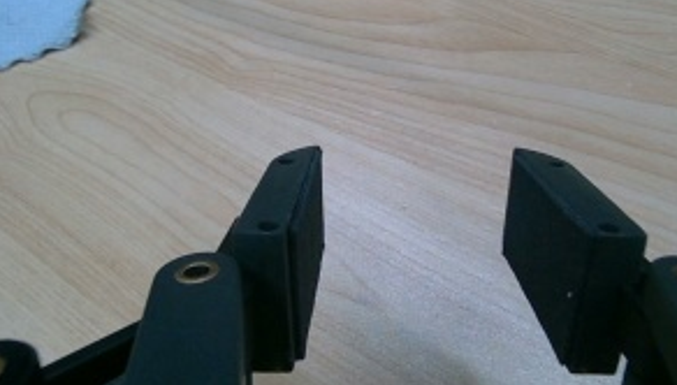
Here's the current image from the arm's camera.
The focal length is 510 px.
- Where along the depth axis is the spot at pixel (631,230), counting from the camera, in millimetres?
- Roughly 70 mm.
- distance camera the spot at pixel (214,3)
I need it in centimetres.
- Roughly 24.7 cm.
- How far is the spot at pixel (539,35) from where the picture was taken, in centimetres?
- 20.3 cm, roughly.
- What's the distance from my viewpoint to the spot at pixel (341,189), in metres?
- About 0.167 m from the camera.
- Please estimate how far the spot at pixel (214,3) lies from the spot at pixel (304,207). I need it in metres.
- approx 0.197 m
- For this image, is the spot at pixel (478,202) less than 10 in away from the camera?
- yes
